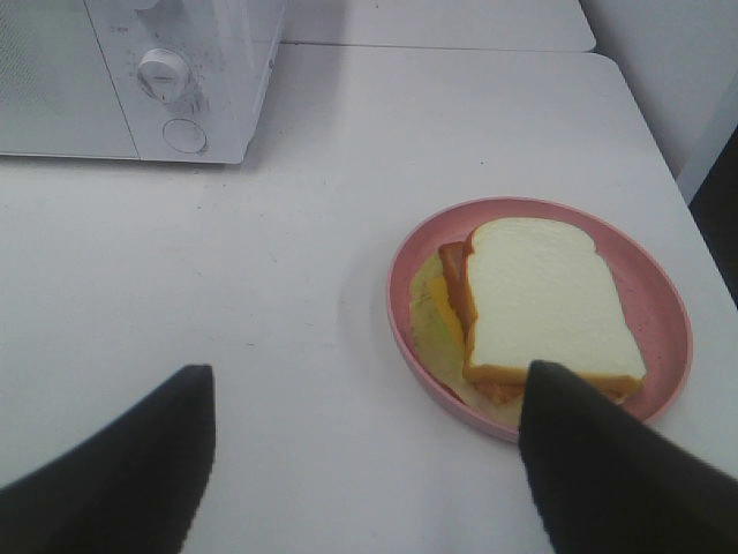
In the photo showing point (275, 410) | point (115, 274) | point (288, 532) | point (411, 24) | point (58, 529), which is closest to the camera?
point (58, 529)

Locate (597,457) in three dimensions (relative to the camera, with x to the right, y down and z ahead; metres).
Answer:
(0.035, 0.031, 0.089)

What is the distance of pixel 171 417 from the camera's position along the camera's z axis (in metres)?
0.094

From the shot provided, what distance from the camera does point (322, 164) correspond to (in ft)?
1.832

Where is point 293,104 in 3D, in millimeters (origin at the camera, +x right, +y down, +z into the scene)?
(-82, -162, 627)

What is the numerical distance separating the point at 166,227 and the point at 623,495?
0.466 metres

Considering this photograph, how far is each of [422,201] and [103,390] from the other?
299 mm

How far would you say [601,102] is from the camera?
2.104ft

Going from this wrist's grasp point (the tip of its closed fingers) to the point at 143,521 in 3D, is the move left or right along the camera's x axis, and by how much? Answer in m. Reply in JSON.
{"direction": "left", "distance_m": 0.033}

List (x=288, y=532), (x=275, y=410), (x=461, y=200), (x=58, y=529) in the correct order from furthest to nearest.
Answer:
(x=461, y=200) → (x=275, y=410) → (x=288, y=532) → (x=58, y=529)

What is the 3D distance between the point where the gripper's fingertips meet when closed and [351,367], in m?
0.287

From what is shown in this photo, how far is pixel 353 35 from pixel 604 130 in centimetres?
33.1

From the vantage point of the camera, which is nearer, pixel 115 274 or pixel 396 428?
pixel 396 428

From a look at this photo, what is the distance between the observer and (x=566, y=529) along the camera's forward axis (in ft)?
0.331

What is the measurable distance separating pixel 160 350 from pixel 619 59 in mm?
647

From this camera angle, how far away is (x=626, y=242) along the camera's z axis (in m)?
0.446

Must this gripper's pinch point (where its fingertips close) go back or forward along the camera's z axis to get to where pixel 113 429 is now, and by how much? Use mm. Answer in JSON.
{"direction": "back", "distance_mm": 33}

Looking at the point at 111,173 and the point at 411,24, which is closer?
the point at 111,173

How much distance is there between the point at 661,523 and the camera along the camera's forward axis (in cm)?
7.1

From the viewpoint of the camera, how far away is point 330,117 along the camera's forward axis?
61.4cm

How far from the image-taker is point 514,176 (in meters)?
0.552

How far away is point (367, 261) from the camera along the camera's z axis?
0.472 meters

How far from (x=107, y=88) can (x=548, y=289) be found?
379mm

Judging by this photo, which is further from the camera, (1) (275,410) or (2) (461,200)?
(2) (461,200)

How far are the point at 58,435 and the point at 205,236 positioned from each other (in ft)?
0.614

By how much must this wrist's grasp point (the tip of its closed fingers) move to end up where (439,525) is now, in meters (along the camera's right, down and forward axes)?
(0.041, 0.125, 0.213)

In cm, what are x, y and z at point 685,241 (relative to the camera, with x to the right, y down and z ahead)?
(27.1, -1.0, 49.7)
